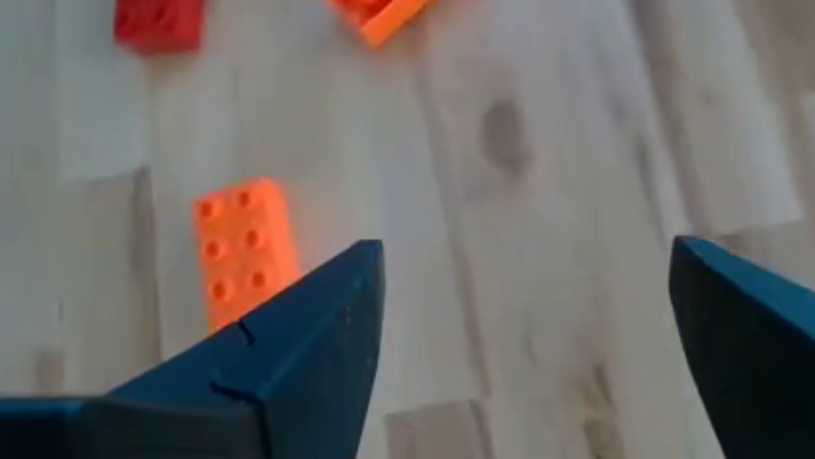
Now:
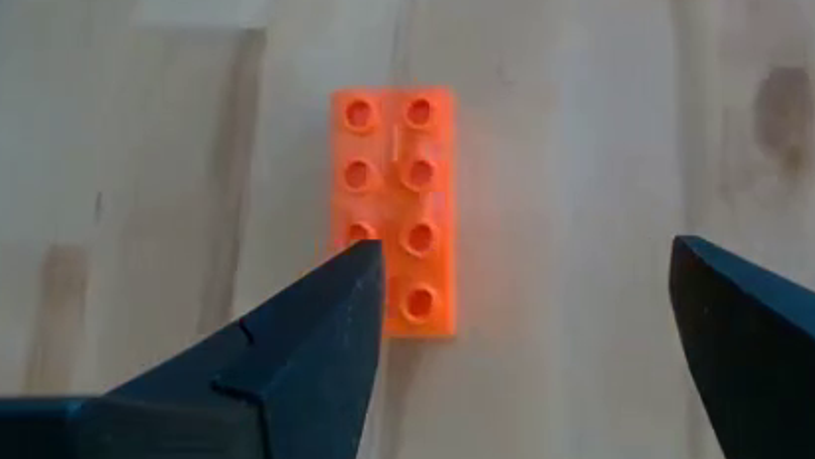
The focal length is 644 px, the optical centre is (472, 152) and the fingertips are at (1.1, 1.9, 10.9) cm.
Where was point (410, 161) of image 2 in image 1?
[244, 233]
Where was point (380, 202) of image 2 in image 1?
[229, 265]
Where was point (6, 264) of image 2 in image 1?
[8, 369]
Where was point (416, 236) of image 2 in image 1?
[256, 280]
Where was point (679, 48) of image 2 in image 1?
[423, 110]
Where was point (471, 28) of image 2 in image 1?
[281, 132]
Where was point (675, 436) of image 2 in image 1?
[465, 367]
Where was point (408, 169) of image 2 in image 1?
[243, 238]
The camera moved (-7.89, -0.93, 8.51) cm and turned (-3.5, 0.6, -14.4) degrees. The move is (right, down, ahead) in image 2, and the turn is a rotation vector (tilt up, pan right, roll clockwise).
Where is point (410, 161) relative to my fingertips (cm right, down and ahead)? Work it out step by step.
Same point in image 1: (244, 233)
Lens distortion: small
Without the rotation = (244, 233) rotated by (3.5, -0.6, 14.4) degrees = (229, 134)
Disparity in x = 229 - 410 = -181 px
Pixels from centre = 229 - 472 = -243 px
Depth = (focal length * move right - pixels from centre * move ahead) / disparity = (644 * (-7.89) - (-243) * 8.51) / (-181) = (-5081.16 - (-2067.93)) / (-181) = -3013.23 / (-181) = 16.6 cm
Right of the camera = (x - centre x) * depth / focal length = (410 - 472) * 16.6 / 644 = -1.6 cm
Down from the camera = (y - centre y) * depth / focal length = (161 - 152) * 16.6 / 644 = 0.2 cm
From the fingertips = (right, down, depth) - fingertips = (-1.6, 0.2, 16.6) - (1.1, 1.9, 10.9) = (-2.7, -1.7, 5.7) cm
If I closed now, would that point be between the fingertips? no
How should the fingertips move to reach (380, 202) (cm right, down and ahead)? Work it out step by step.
Same point in image 1: (229, 265)
Lens distortion: small
Without the rotation = (229, 265) rotated by (3.5, -0.6, 14.4) degrees = (207, 161)
Disparity in x = 207 - 380 = -173 px
Pixels from centre = 207 - 472 = -265 px
Depth = (focal length * move right - pixels from centre * move ahead) / disparity = (644 * (-7.89) - (-265) * 8.51) / (-173) = (-5081.16 - (-2255.15)) / (-173) = -2826.01 / (-173) = 16.3 cm
Right of the camera = (x - centre x) * depth / focal length = (380 - 472) * 16.3 / 644 = -2.3 cm
Down from the camera = (y - centre y) * depth / focal length = (202 - 152) * 16.3 / 644 = 1.3 cm
From the fingertips = (right, down, depth) - fingertips = (-2.3, 1.3, 16.3) - (1.1, 1.9, 10.9) = (-3.4, -0.6, 5.4) cm
If I closed now, would that point be between the fingertips? no
